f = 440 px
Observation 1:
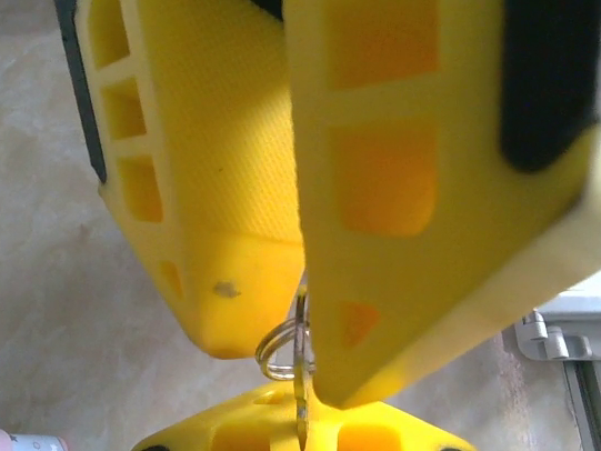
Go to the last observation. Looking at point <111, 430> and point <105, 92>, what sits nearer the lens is point <105, 92>.
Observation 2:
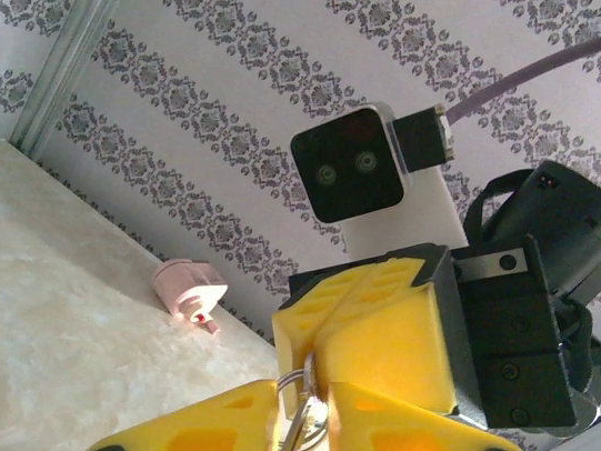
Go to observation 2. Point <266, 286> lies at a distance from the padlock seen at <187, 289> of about 7.5 inches.
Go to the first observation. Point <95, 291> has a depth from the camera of 13.3 inches.
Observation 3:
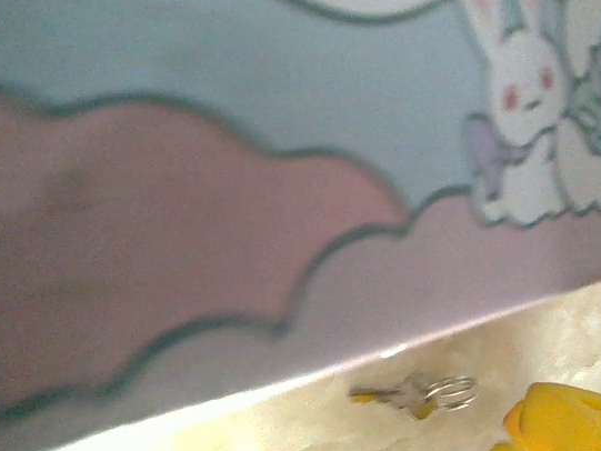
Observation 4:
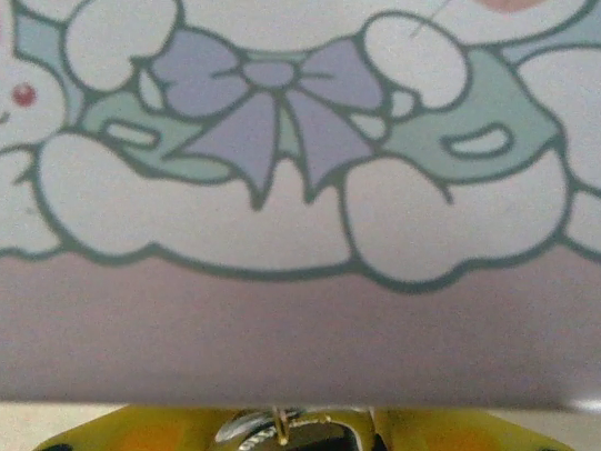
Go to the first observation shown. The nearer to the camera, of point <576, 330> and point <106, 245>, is point <576, 330>.
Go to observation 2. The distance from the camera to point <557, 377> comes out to 5.5 inches.
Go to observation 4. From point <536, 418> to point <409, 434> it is 2.2 inches.
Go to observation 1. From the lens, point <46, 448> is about 10.5 inches away.
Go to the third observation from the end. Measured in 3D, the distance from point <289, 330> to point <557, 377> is 3.7 inches.
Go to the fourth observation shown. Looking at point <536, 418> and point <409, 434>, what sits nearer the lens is point <409, 434>.
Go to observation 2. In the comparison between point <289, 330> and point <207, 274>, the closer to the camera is point <289, 330>.
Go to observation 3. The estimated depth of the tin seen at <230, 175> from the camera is 1.1 inches.
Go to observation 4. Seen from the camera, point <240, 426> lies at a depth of 2.7 inches.
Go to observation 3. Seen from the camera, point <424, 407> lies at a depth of 6.4 inches.
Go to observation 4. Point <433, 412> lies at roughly 2.9 inches from the camera.
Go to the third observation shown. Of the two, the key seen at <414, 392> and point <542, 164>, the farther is the key seen at <414, 392>.
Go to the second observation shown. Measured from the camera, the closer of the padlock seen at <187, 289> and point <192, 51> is the padlock seen at <187, 289>.
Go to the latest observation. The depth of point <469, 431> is 2.7 inches.
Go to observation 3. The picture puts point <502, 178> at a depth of 1.7 inches.
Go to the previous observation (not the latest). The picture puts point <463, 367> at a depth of 6.8 inches.
